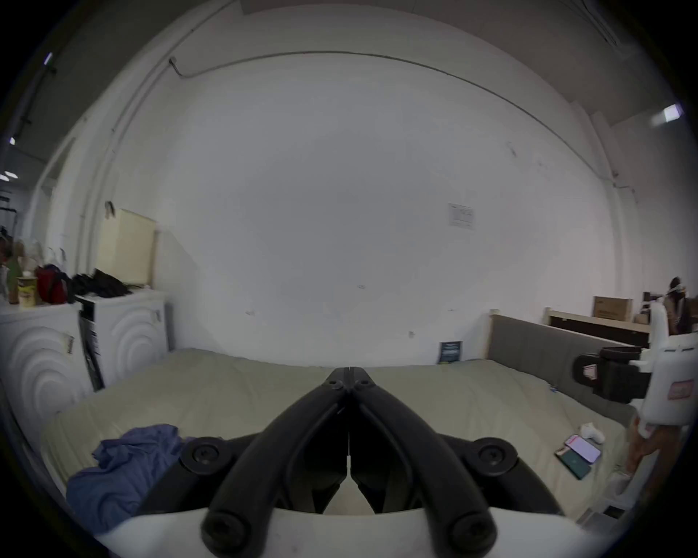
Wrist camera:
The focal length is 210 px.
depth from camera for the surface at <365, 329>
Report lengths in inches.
46.3 inches

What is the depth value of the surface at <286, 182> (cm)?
115.2 centimeters

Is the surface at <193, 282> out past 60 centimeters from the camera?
Yes

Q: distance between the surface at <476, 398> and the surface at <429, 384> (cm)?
25.4 centimeters

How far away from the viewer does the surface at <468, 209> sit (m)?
1.248 meters

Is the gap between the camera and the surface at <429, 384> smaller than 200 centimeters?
Yes

